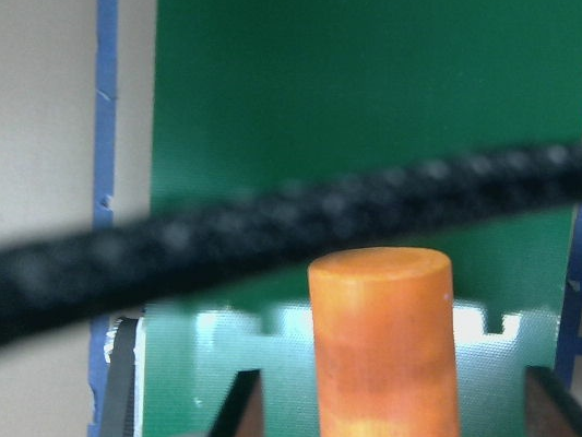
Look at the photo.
Prompt: From the tips of the fingers, how far is it to the orange cylinder seen at 381,300? In cm, please. Format: JSON
Response: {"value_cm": 4.1}

